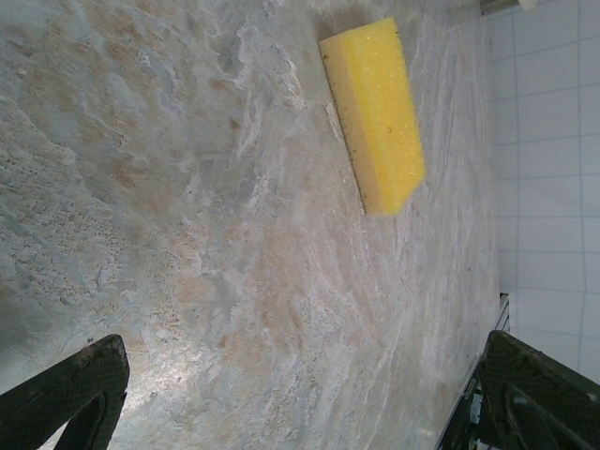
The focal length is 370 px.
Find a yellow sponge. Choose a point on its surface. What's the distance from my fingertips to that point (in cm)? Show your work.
Where the fingertips would meet: at (304, 353), depth ≈ 9.6 cm
Yellow sponge: at (363, 60), depth ≈ 20.8 cm
Forward = object depth - fingertip depth = 20.8 - 9.6 = 11.2 cm
Right of the fingertips ≈ 3.5 cm
Down from the fingertips ≈ -12.7 cm
Distance = √(forward² + right² + down²) = √(11.2² + 3.5² + (-12.7)²) = 17.3 cm
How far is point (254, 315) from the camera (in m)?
0.170
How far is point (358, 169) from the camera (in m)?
0.238
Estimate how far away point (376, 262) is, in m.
0.266
